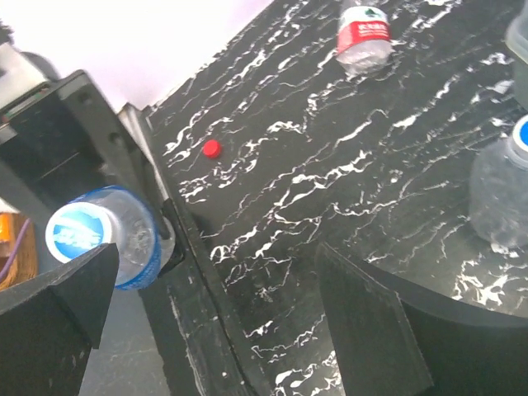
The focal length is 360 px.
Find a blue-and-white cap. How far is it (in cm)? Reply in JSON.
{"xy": [80, 228], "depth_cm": 16.3}
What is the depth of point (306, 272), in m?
0.48
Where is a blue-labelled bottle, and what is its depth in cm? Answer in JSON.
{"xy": [107, 218], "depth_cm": 16.5}
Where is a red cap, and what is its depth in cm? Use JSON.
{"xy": [211, 148], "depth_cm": 63.6}
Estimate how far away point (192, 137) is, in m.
0.69
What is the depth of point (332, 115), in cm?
54.1
